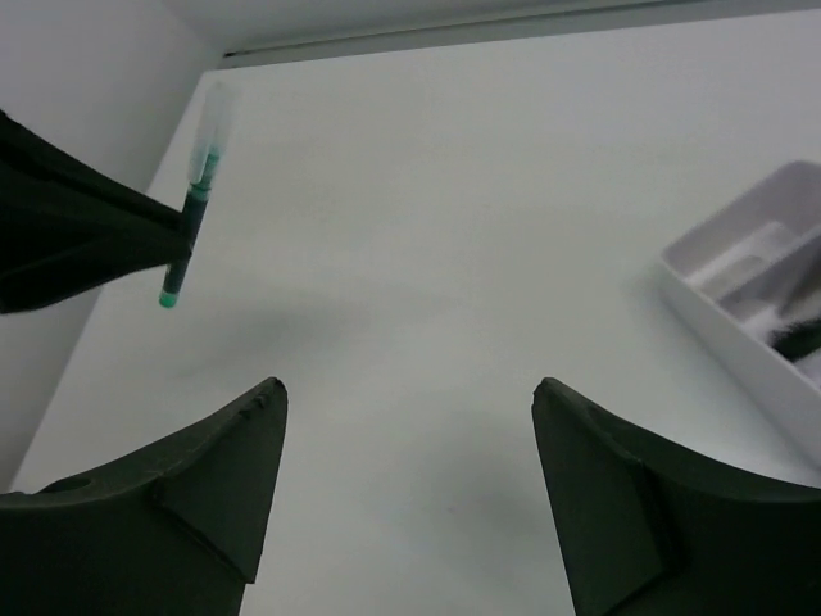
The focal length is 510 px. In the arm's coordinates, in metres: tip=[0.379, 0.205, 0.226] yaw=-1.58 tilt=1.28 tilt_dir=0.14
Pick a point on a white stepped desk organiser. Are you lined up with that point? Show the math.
White stepped desk organiser: at (722, 300)
Where the gripper would land if lowered straight down: (567, 467)
Offset right in the image ≈ 0.104 m
Offset up in the image ≈ 0.069 m
Image right, in the arm's axes = (cos(yaw), sin(yaw)) = (cos(-1.58), sin(-1.58)) = (-0.009, -1.000)
Image up, in the arm's axes = (-sin(yaw), cos(yaw)) = (1.000, -0.009)
Move = offset right × image right + offset up × image up = 0.104 × (-0.009, -1.000) + 0.069 × (1.000, -0.009) = (0.068, -0.105) m
Goal = tip + move = (0.379, 0.205) + (0.068, -0.105) = (0.447, 0.100) m
Length of the move = √(0.068² + (-0.105)²) = 0.125 m
Lined up (within 0.02 m)? 0.125 ≥ 0.02, so no
